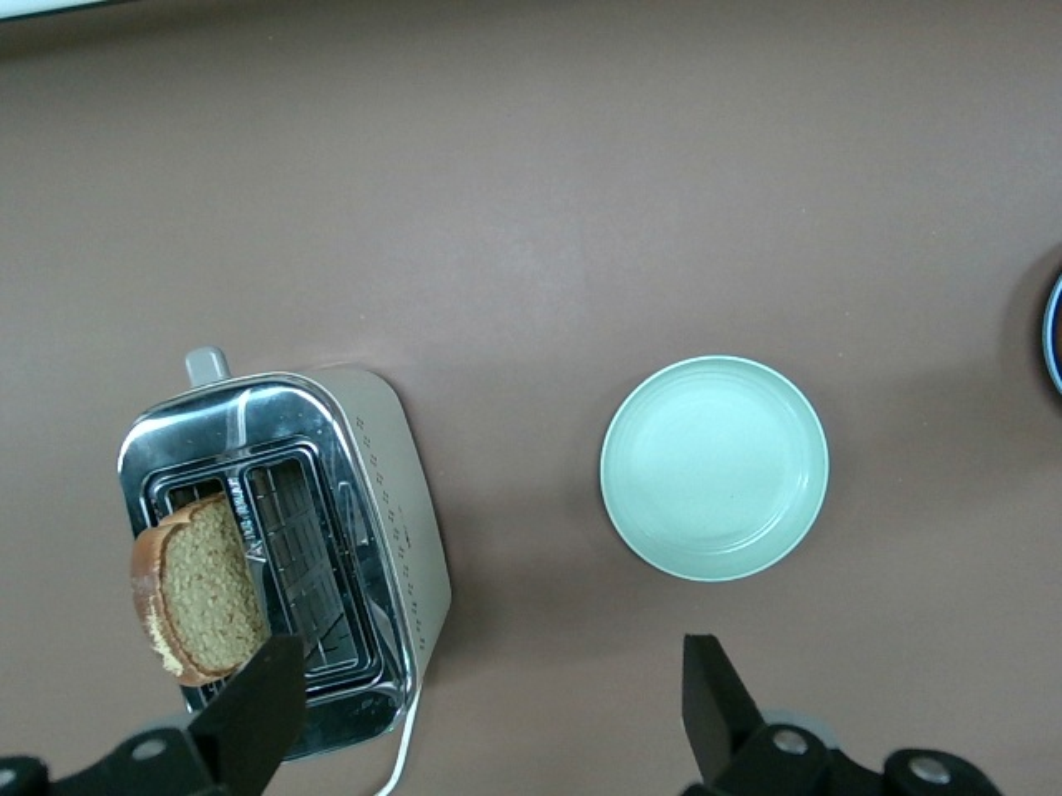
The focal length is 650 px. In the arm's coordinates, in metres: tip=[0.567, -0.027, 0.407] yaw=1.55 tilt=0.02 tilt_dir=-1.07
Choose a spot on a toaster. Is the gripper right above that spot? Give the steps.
Toaster: at (311, 460)
Spot straight below the gripper: (534, 428)
Error right in the picture ≈ -0.134 m
Error up in the picture ≈ 0.008 m, ignoring height (the point only appears below the landing spot because of the viewpoint)
Picture right, in the arm's axes = (cos(yaw), sin(yaw)) = (cos(1.55), sin(1.55)) = (0.021, 1.000)
Picture up, in the arm's axes = (-sin(yaw), cos(yaw)) = (-1.000, 0.021)
Move = error right × picture right + error up × picture up = -0.134 × (0.021, 1.000) + 0.008 × (-1.000, 0.021) = (-0.011, -0.134) m
New position = tip + move = (0.567, -0.027) + (-0.011, -0.134) = (0.556, -0.161) m
Length of the move = √((-0.011)² + (-0.134)²) = 0.134 m
Lined up (within 0.02 m)? 0.134 ≥ 0.02, so no
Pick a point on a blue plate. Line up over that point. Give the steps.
Blue plate: at (714, 455)
Spot straight below the gripper: (534, 428)
Error right in the picture ≈ 0.159 m
Error up in the picture ≈ -0.027 m
Picture right, in the arm's axes = (cos(yaw), sin(yaw)) = (cos(1.55), sin(1.55)) = (0.021, 1.000)
Picture up, in the arm's axes = (-sin(yaw), cos(yaw)) = (-1.000, 0.021)
Move = error right × picture right + error up × picture up = 0.159 × (0.021, 1.000) + (-0.027) × (-1.000, 0.021) = (0.030, 0.158) m
New position = tip + move = (0.567, -0.027) + (0.030, 0.158) = (0.597, 0.131) m
Length of the move = √(0.030² + 0.158²) = 0.161 m
Already lined up (within 0.02 m)? 0.161 ≥ 0.02, so no
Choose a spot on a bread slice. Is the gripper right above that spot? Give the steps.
Bread slice: at (189, 572)
Spot straight below the gripper: (534, 428)
Error right in the picture ≈ -0.202 m
Error up in the picture ≈ -0.053 m
Picture right, in the arm's axes = (cos(yaw), sin(yaw)) = (cos(1.55), sin(1.55)) = (0.021, 1.000)
Picture up, in the arm's axes = (-sin(yaw), cos(yaw)) = (-1.000, 0.021)
Move = error right × picture right + error up × picture up = -0.202 × (0.021, 1.000) + (-0.053) × (-1.000, 0.021) = (0.049, -0.203) m
New position = tip + move = (0.567, -0.027) + (0.049, -0.203) = (0.616, -0.230) m
Length of the move = √(0.049² + (-0.203)²) = 0.209 m
Lined up (within 0.02 m)? 0.209 ≥ 0.02, so no
